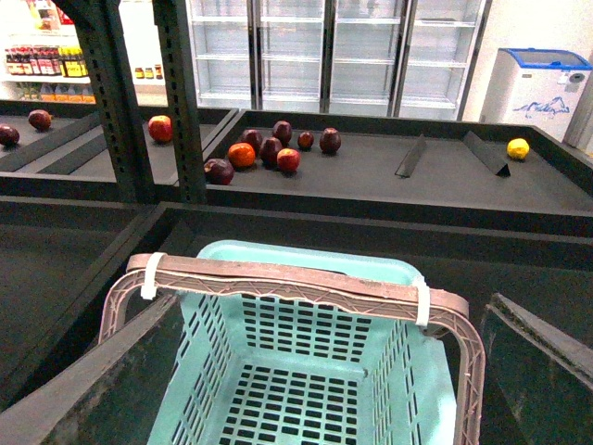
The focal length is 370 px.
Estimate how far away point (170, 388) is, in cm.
38.4
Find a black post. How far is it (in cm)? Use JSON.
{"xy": [168, 18], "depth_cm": 63.3}
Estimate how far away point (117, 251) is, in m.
0.696
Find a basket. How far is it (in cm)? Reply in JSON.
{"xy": [272, 370], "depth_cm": 54.9}
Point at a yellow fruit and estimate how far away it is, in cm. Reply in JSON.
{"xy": [517, 148], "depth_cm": 131.7}
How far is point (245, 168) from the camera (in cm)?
122.5
